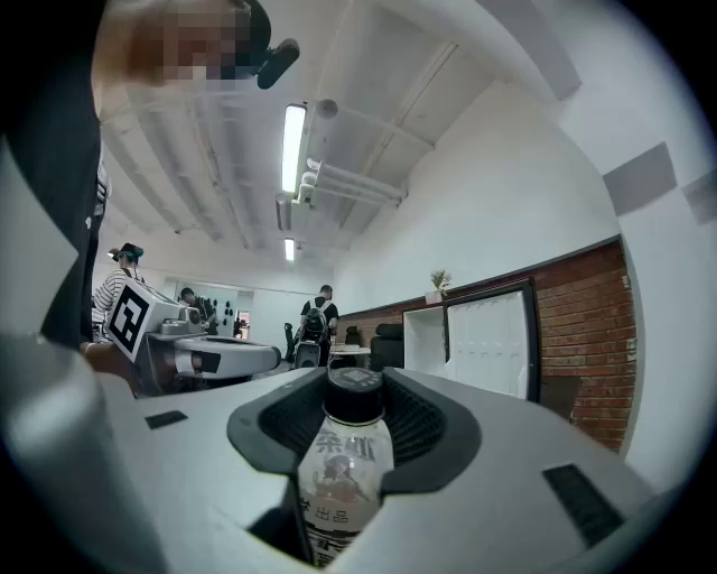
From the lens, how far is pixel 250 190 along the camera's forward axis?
2.77m

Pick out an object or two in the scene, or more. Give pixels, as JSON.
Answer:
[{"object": "drink bottle", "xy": [345, 464]}]

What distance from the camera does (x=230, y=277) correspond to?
4.64 m

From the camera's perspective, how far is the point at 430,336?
3.744ft

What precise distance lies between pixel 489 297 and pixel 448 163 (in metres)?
1.61

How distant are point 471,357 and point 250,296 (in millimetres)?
5804

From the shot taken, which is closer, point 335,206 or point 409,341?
point 409,341

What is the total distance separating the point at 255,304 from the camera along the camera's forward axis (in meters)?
4.67

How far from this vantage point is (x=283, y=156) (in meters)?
1.56

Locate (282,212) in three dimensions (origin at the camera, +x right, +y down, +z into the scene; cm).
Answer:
(-123.1, -121.8, 253.9)

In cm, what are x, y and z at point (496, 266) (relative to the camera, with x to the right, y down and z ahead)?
(96.2, -13.5, 96.6)

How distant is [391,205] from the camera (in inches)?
91.09

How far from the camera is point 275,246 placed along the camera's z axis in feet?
16.56

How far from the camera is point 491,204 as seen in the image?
991mm

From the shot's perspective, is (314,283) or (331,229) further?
(314,283)

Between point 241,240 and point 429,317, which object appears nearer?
point 429,317

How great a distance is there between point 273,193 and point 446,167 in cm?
300.5

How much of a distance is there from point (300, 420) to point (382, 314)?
8.861 feet
